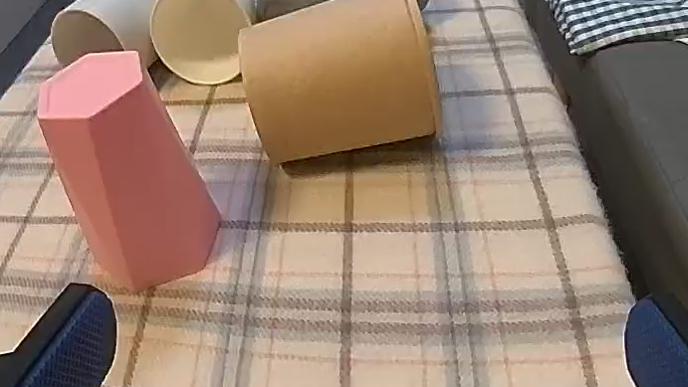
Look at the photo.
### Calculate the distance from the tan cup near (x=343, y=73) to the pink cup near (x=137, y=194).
10.7 centimeters or so.

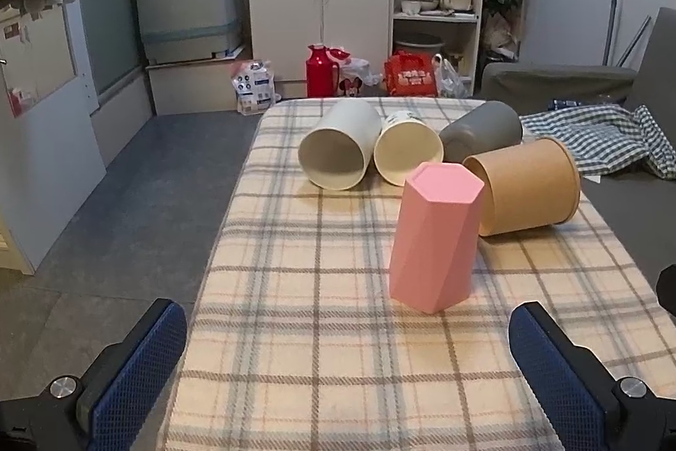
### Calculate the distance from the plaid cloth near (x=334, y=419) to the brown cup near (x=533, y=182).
24.0 centimeters or so.

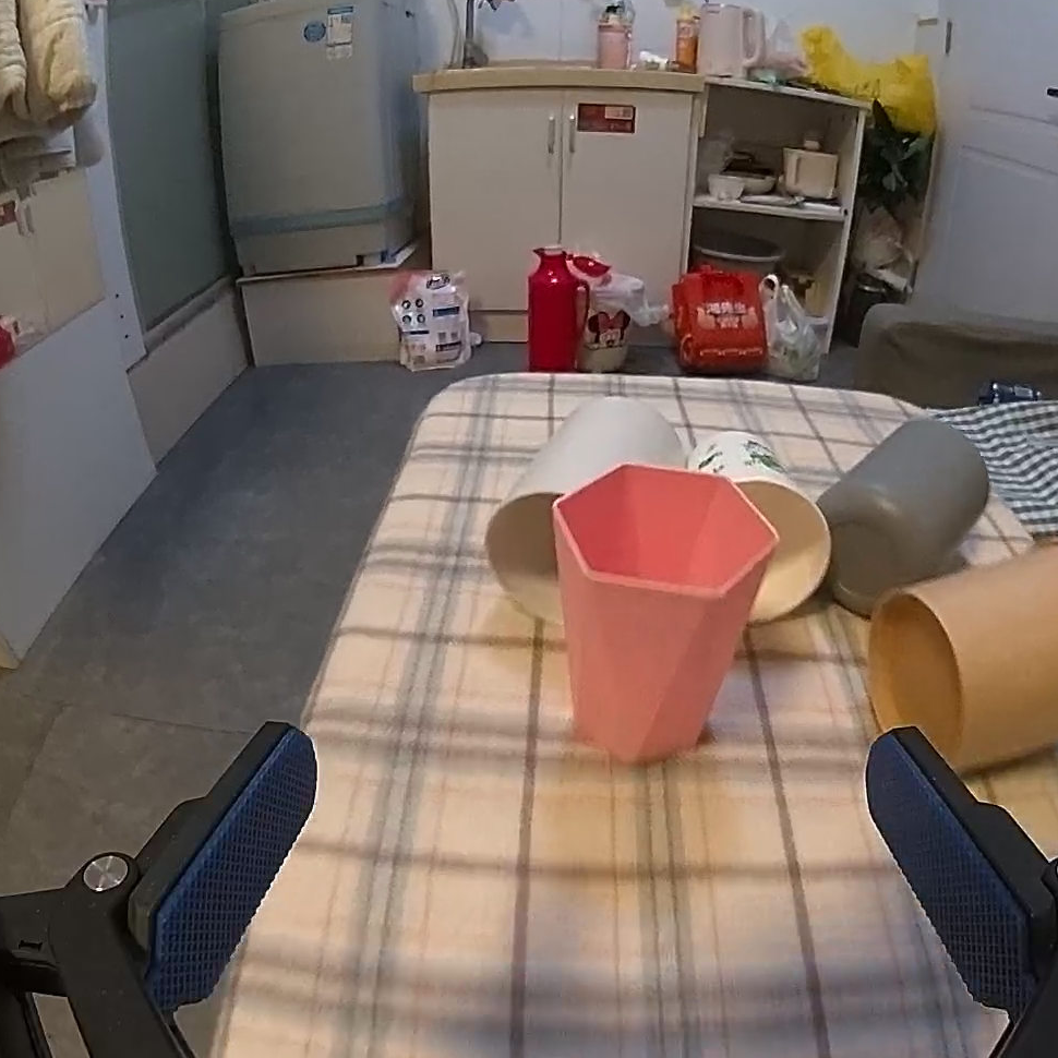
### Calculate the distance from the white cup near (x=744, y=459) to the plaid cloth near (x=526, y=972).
22.5 centimeters or so.

